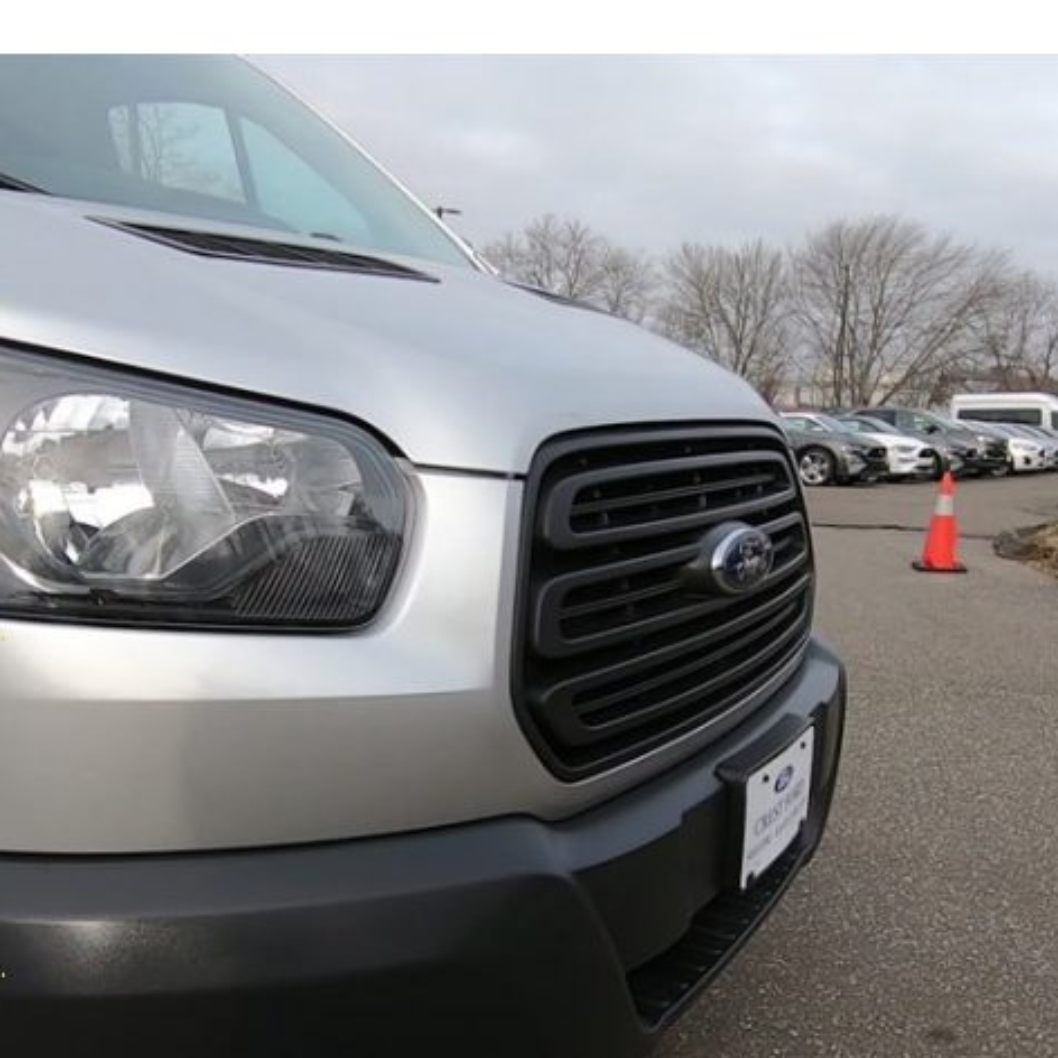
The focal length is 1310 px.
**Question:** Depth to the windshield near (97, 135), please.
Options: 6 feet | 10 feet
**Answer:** 6 feet

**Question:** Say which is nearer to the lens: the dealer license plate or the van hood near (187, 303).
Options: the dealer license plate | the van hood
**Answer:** the van hood

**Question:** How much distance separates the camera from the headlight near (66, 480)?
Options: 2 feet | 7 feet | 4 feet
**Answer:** 4 feet

